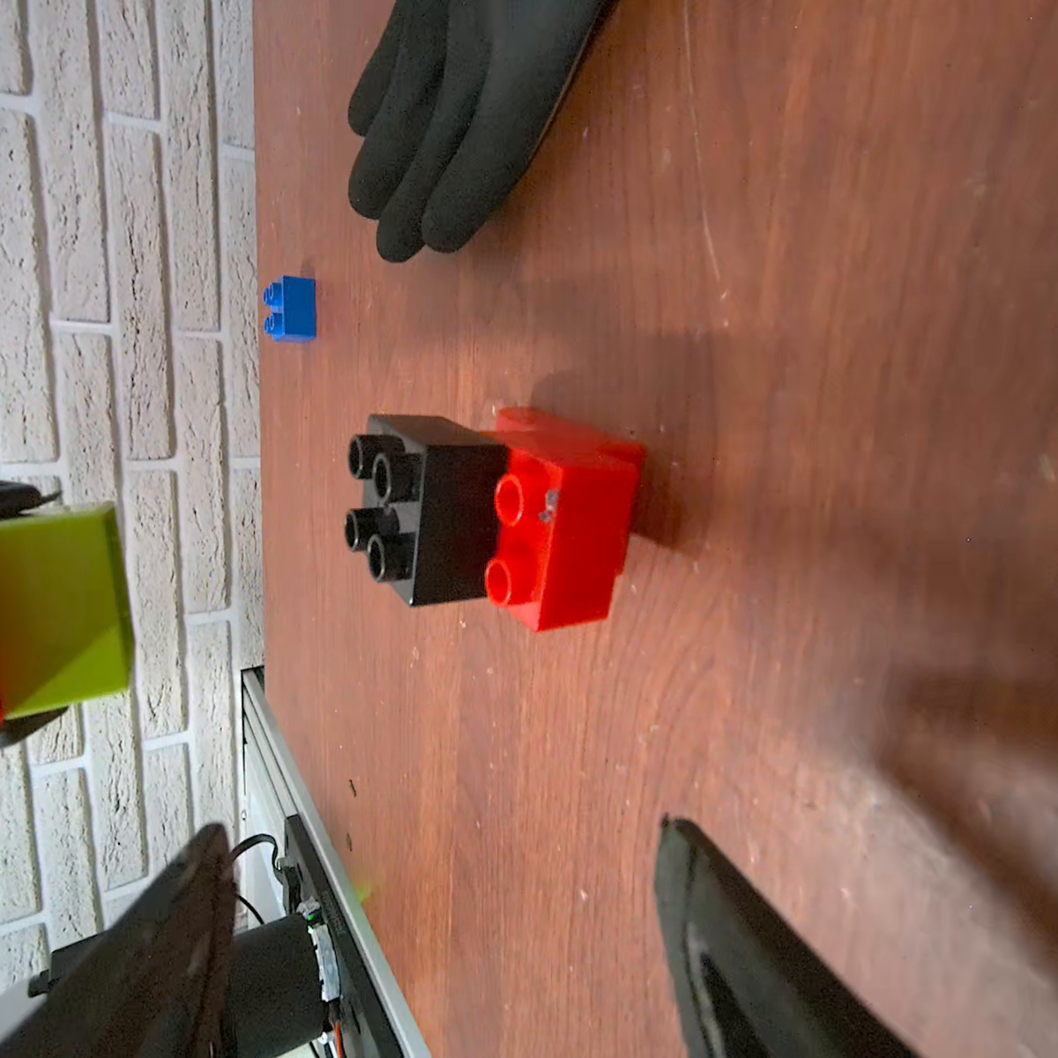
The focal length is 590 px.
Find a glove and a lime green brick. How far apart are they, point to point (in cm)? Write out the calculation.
Glove: at (471, 68), depth ≈ 15.1 cm
Lime green brick: at (48, 560), depth ≈ 11.4 cm
Difference in the image plane ≈ 14.1 cm
Depth difference = 15.1 - 11.4 = 3.7 cm
Distance = sqrt(difference in the image plane^2 + depth difference^2) = sqrt(14.1^2 + 3.7^2) = 14.6 cm
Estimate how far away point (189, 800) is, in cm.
62.4
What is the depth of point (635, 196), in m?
0.129
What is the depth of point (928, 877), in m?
0.090
